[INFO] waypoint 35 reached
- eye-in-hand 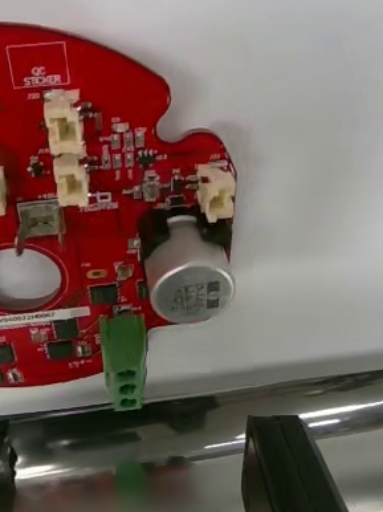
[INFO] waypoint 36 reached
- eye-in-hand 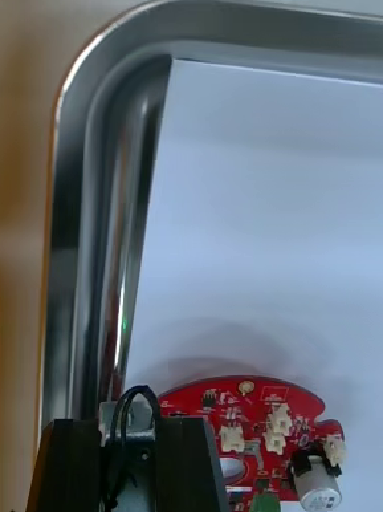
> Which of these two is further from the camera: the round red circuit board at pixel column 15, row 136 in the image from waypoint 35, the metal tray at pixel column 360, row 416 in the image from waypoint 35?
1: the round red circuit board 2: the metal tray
2
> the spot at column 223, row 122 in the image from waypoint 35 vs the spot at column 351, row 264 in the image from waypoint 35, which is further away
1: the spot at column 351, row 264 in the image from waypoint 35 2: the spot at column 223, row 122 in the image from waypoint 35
1
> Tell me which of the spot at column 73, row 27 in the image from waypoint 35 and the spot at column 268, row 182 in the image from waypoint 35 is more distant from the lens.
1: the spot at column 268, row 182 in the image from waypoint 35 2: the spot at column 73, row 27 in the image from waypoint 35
1
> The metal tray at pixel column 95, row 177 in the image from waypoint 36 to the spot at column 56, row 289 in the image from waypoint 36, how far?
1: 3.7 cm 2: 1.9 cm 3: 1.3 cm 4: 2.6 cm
1
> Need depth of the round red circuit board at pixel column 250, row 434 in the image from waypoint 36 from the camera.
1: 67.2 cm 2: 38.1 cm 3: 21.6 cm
3
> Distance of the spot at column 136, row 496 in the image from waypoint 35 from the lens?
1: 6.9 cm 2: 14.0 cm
2
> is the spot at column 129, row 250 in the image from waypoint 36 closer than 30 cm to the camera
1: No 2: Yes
2
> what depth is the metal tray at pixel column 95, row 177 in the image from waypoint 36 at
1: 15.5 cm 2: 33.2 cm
1
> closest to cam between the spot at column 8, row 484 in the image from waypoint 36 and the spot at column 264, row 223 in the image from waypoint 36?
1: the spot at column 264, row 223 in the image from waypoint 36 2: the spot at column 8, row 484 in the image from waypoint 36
1
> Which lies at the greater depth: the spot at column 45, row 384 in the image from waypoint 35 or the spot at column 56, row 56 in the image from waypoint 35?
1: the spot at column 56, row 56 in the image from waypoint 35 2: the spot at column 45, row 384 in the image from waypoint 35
2
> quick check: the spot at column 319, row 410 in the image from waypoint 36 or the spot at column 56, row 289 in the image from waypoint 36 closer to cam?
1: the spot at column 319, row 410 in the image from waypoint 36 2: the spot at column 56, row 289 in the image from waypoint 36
2
